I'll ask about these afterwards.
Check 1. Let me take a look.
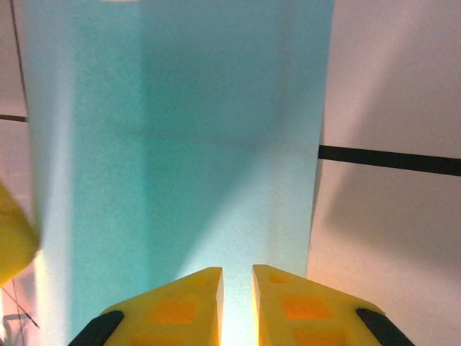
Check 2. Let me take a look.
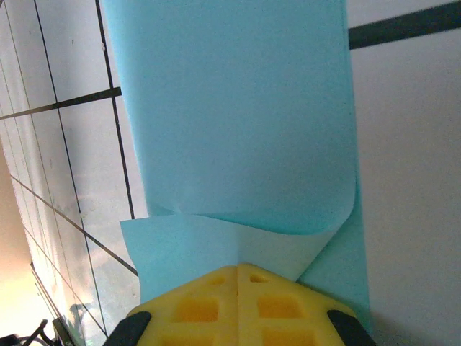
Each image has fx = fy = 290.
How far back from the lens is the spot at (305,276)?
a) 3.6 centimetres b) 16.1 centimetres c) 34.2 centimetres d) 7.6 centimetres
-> d
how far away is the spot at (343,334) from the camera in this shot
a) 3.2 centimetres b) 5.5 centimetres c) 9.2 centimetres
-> b
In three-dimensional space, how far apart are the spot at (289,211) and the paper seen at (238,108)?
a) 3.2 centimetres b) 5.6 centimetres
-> a
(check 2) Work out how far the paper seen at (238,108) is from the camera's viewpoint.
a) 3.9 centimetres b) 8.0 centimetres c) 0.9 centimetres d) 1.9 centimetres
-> b
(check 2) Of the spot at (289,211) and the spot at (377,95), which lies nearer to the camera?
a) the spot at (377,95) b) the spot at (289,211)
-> a
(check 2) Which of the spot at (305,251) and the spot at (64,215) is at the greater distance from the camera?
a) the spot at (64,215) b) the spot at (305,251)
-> a
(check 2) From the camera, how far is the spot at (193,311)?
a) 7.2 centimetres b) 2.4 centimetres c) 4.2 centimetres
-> a
